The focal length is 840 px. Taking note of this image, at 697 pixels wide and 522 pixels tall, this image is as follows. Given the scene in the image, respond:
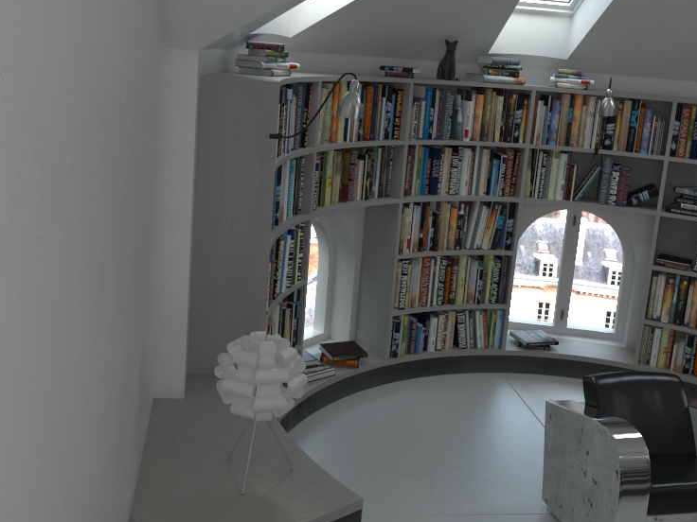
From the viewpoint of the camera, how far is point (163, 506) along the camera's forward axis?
9.33ft

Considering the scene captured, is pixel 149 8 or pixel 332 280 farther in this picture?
pixel 332 280

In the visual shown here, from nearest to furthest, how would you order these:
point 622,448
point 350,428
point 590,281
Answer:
point 622,448 → point 350,428 → point 590,281

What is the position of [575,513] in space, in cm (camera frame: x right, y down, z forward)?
(107, 119, 404)

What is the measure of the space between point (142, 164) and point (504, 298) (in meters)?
3.88

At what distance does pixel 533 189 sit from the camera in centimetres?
585

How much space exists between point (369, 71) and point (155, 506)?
339 cm

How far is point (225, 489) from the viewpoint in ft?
9.76

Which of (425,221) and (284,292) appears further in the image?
(425,221)

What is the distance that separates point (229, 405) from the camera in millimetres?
3625

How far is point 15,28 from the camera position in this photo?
0.94 meters

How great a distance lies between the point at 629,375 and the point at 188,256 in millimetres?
2302

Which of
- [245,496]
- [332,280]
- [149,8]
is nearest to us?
[149,8]

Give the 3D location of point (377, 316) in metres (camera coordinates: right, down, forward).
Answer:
(0.20, 0.37, 5.71)

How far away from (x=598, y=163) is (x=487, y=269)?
3.70ft

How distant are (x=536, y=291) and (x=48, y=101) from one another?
1254 inches

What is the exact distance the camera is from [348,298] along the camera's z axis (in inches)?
230

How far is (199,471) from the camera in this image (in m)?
3.08

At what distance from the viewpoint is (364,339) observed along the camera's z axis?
5.85 meters

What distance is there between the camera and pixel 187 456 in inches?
125

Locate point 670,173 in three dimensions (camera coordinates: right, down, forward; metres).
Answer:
(2.28, -0.62, 5.90)

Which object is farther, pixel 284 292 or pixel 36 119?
pixel 284 292

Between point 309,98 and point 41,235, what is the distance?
3.47 metres
